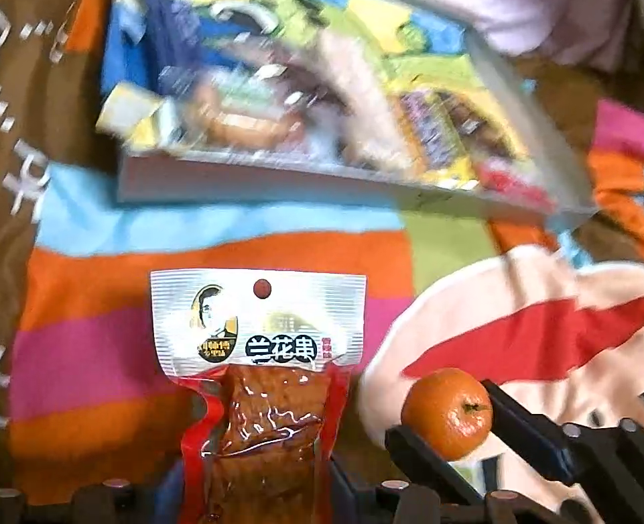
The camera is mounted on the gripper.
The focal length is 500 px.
vacuum-sealed tofu snack packet position in the image: (260,412)
